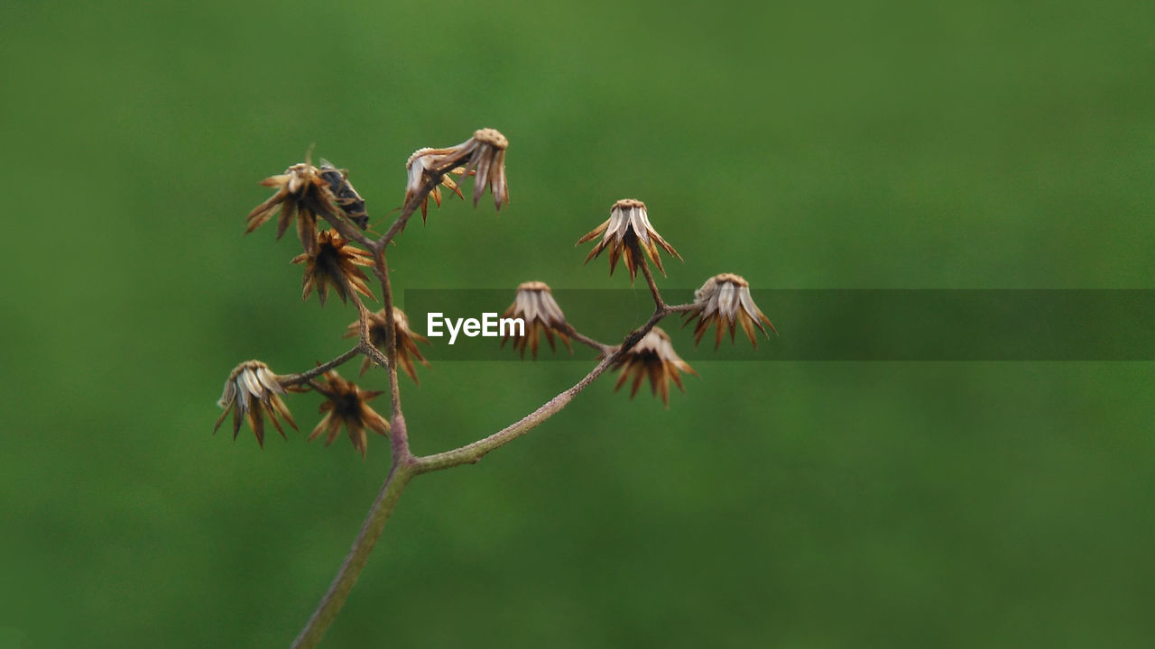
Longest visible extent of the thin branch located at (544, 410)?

around 39 mm

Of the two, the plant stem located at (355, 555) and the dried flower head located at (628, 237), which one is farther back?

Probably the dried flower head.

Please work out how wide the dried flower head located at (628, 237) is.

Probably around 12 mm.

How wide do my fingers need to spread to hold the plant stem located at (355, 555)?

2 mm, roughly.

